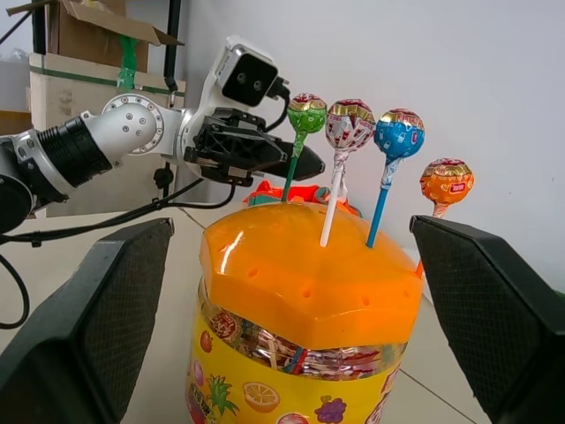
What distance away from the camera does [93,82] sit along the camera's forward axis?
1078 mm

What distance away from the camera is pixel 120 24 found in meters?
1.024

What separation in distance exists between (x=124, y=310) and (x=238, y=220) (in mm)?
155

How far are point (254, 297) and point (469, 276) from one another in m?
0.121

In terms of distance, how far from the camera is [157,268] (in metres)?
0.091

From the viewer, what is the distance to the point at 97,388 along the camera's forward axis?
6.0cm

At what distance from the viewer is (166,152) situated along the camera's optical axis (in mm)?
331

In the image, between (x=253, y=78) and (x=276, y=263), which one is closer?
(x=276, y=263)

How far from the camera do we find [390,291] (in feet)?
0.598

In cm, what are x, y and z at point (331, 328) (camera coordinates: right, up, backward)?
(2.6, -5.6, -16.6)

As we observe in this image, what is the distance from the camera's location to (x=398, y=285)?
7.35 inches

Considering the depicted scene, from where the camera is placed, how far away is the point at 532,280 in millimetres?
65

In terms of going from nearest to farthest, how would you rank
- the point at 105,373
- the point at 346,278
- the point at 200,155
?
the point at 105,373
the point at 346,278
the point at 200,155

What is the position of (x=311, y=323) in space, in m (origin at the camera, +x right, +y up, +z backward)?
(0.016, -0.053, -0.165)

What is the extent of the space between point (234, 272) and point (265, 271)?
0.054 ft

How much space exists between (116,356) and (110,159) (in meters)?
0.281

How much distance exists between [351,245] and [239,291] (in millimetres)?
73

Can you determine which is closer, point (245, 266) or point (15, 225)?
point (245, 266)

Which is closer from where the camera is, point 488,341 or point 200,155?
point 488,341

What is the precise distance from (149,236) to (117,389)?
3.5 cm

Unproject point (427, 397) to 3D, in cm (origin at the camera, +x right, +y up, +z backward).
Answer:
(16.2, -20.1, -37.2)

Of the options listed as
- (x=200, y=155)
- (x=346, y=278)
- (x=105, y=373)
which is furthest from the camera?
(x=200, y=155)

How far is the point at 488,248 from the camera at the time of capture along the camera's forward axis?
72mm
